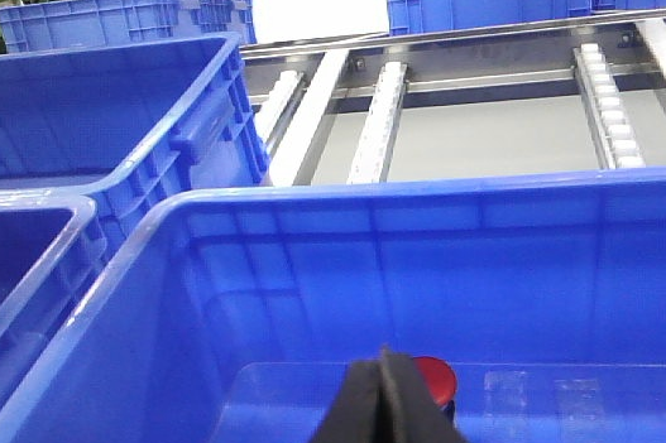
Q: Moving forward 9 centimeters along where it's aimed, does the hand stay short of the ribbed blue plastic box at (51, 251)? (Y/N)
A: Y
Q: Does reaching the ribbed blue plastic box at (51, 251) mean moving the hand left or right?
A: left
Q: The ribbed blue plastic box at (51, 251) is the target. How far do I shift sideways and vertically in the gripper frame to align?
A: left: 18.3 centimeters, down: 6.2 centimeters
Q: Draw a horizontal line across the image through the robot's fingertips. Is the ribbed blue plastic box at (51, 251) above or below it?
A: above
